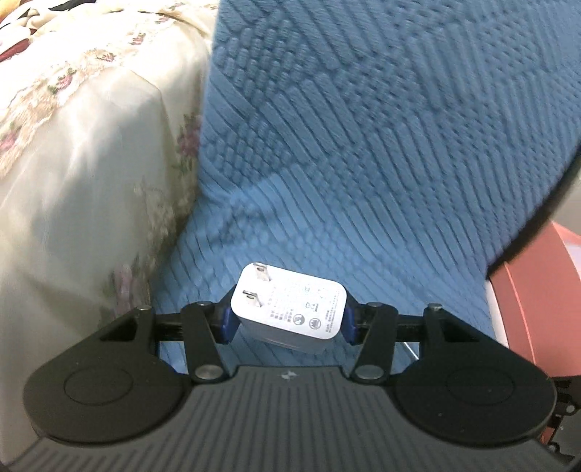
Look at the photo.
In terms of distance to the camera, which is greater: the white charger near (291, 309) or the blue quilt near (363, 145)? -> the blue quilt
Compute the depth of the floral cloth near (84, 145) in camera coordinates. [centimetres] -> 11.2 cm
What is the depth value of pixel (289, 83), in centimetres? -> 19.4 cm
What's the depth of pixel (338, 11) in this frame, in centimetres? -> 14.8 cm
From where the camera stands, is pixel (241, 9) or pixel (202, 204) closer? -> pixel (241, 9)
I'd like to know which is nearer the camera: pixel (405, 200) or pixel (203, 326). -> pixel (203, 326)
